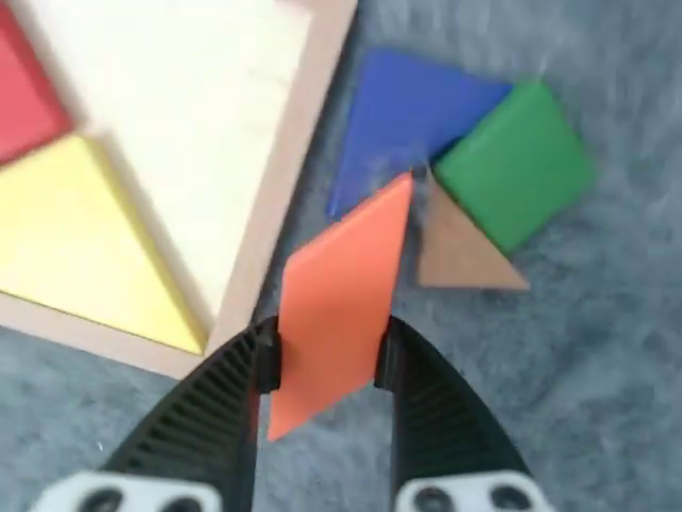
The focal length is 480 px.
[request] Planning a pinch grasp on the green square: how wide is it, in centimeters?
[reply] About 3.7 centimetres.
